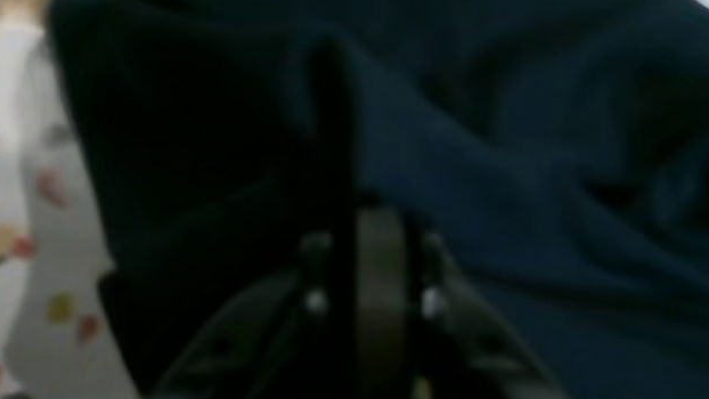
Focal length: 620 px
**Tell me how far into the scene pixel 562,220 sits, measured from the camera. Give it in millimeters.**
200

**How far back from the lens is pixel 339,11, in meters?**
0.195

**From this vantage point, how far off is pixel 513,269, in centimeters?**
19.4

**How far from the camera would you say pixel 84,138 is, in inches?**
7.0

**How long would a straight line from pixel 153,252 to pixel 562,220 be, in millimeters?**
126

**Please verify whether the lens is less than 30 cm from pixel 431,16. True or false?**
True

